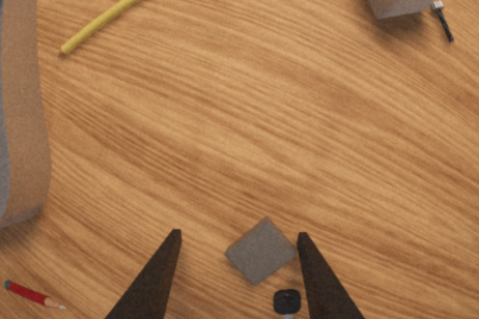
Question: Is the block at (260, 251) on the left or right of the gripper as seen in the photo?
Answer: Going by the photo, right.

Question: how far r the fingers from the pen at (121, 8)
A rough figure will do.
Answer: The gap is 18 centimeters.

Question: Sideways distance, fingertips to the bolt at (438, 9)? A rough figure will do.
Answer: That's 14 centimeters to the right.

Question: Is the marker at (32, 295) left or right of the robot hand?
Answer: Left, judging by the image.

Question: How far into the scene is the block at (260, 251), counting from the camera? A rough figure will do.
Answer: Depth: 16 centimeters.

